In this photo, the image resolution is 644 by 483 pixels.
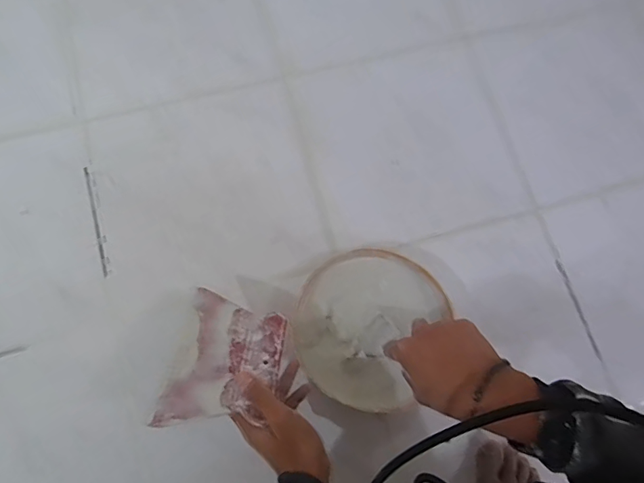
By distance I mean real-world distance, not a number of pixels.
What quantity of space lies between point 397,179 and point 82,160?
44.8 cm

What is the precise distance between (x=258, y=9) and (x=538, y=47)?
1.466ft

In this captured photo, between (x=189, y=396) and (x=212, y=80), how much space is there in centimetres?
45.9

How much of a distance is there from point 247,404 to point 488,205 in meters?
0.429

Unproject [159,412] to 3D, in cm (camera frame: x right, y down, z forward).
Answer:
(-15.6, 16.4, 43.8)

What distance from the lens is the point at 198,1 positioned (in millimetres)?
724

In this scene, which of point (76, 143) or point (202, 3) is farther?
point (202, 3)

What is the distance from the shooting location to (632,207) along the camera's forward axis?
67.3 centimetres

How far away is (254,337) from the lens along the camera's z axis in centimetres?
52.0

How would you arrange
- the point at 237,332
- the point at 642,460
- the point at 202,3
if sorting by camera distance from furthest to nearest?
the point at 202,3
the point at 237,332
the point at 642,460

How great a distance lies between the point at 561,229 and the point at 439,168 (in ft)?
0.618

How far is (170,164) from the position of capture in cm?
66.1

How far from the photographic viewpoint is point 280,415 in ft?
1.446

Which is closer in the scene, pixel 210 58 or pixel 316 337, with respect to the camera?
pixel 316 337

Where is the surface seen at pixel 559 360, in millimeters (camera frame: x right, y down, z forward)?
(310, 156, 607)

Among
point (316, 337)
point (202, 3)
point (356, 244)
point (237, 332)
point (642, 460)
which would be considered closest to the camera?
point (642, 460)

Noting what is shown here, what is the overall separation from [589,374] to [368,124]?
45.3cm

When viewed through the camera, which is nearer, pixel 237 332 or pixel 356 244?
pixel 237 332

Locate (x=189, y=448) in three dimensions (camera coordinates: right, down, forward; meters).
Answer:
(-0.163, 0.255, 0.563)

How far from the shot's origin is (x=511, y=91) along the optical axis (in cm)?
73.0

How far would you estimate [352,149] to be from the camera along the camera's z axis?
677 millimetres

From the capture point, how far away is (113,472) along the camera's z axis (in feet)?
1.774

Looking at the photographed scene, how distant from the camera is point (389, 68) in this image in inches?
27.85
